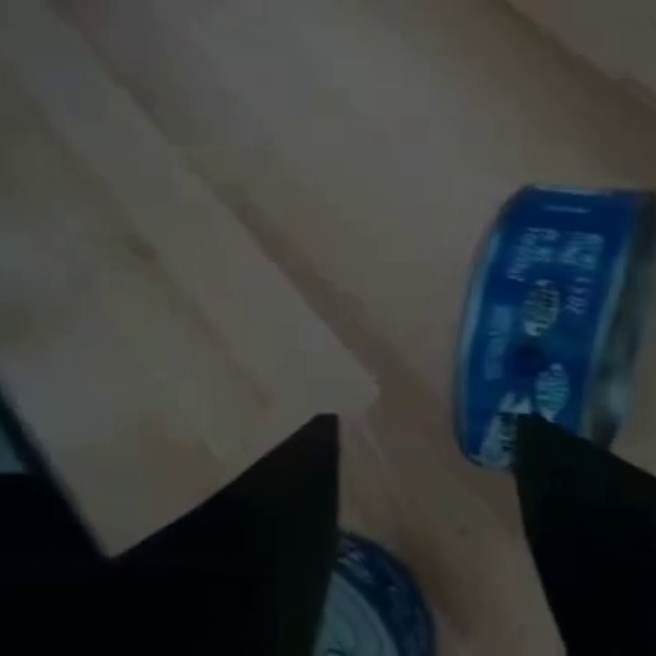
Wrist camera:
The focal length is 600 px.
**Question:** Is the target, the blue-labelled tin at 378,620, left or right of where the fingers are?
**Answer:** left

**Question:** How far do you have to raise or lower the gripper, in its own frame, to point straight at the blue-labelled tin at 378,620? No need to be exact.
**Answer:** down 5 inches

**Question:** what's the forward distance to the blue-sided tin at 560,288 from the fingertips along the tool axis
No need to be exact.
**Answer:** 1 inch

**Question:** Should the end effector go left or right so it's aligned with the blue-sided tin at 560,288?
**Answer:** right

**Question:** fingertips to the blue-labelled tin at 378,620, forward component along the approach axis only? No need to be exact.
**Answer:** 3 inches

